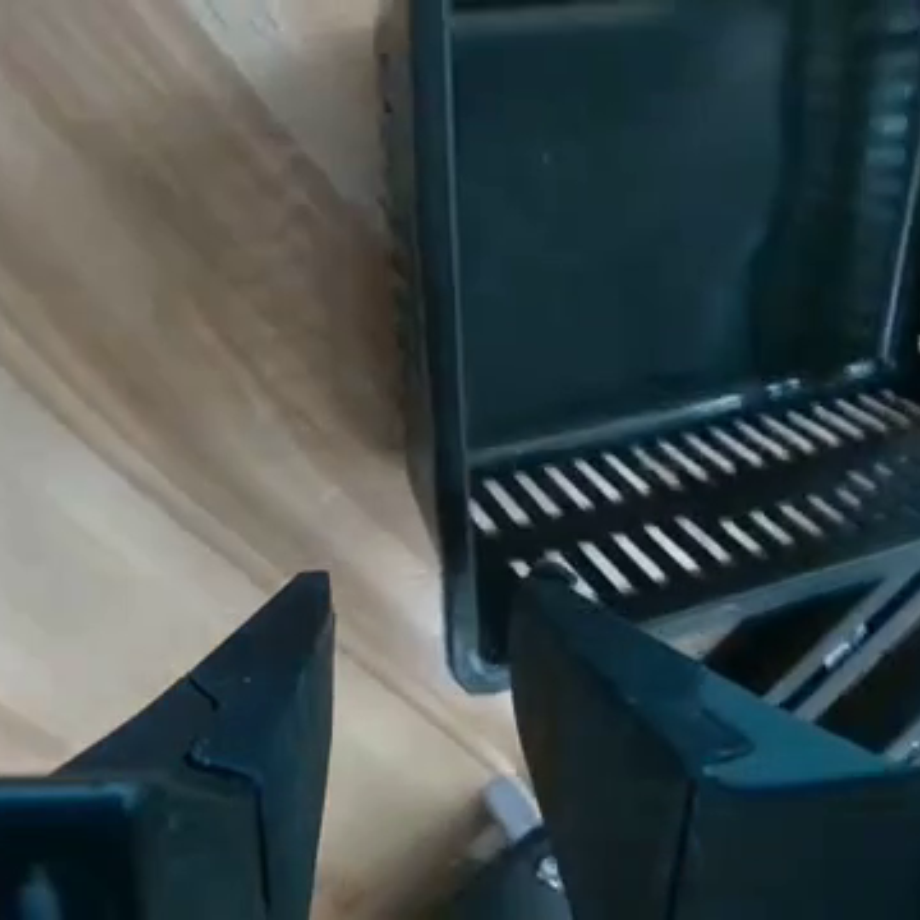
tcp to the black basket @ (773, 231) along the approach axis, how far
9.4cm
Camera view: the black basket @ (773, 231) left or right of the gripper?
right
